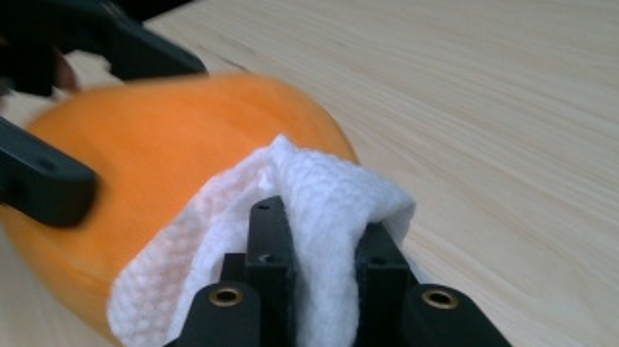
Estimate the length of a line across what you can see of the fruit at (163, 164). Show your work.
Real size ≈ 9.6 cm
Edge pixels: (34, 269), (271, 78)
Size in the image = √((271 - 34)² + (269 - 78)²) = 304 px
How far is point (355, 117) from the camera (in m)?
0.28
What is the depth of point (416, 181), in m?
0.23
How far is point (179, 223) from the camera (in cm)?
9.5
